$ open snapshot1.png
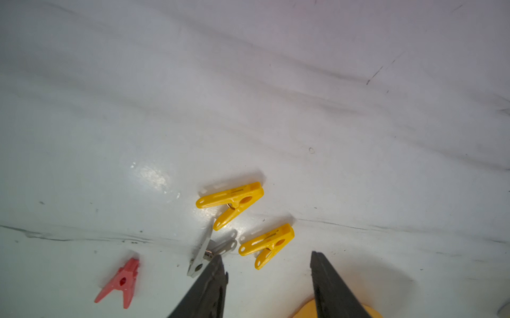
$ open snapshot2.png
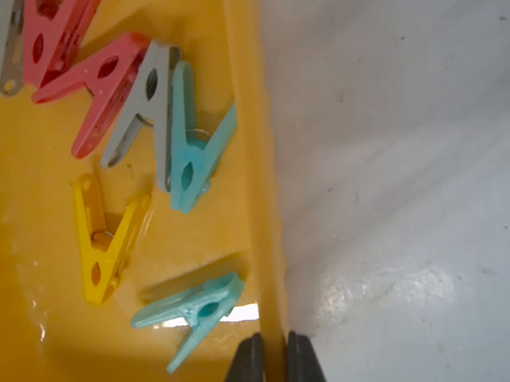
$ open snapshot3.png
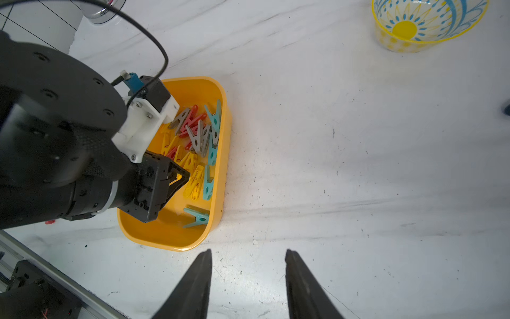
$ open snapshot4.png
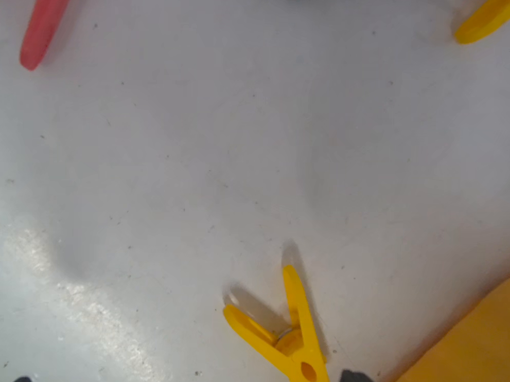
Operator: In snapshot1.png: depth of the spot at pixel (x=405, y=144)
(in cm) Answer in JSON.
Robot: {"estimate_cm": 16.4}
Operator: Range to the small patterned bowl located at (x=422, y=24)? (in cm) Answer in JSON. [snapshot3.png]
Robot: {"estimate_cm": 27.7}
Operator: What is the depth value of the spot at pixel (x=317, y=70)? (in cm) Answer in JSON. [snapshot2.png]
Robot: {"estimate_cm": 13.2}
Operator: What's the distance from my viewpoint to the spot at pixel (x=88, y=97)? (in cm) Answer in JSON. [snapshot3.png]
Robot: {"estimate_cm": 11.4}
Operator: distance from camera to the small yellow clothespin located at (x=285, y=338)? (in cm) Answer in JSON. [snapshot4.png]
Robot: {"estimate_cm": 14.6}
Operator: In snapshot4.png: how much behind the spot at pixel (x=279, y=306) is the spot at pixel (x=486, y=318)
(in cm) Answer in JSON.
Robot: {"estimate_cm": 2.6}
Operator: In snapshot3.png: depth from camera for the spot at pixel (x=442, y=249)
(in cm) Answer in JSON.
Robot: {"estimate_cm": 22.3}
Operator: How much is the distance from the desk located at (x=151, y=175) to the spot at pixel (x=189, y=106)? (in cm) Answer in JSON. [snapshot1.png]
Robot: {"estimate_cm": 6.3}
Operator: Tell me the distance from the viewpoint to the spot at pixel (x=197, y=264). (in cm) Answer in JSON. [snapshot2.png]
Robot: {"estimate_cm": 16.7}
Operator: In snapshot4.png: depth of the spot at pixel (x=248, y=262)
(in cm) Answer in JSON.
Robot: {"estimate_cm": 13.5}
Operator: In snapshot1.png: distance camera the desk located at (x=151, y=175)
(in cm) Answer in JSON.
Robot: {"estimate_cm": 14.4}
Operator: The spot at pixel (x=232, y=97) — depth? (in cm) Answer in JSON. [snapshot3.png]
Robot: {"estimate_cm": 34.2}
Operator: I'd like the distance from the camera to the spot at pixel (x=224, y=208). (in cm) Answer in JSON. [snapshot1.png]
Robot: {"estimate_cm": 16.5}
